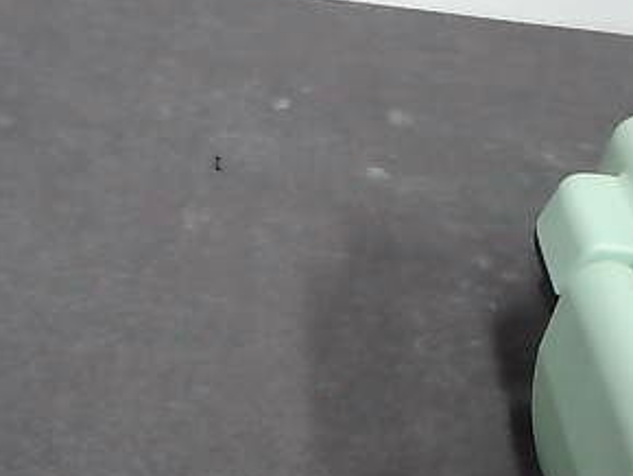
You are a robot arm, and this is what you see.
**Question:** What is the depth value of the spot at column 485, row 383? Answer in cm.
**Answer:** approx. 34.6 centimeters

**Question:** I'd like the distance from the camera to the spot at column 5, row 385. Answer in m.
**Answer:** approx. 0.312 meters

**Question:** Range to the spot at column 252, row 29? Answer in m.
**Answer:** approx. 0.631 meters

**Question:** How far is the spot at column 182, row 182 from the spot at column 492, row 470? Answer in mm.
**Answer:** approx. 204 millimeters

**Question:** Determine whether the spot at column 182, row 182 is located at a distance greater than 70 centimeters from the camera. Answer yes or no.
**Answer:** no

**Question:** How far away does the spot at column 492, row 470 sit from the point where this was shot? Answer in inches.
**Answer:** approx. 12.1 inches

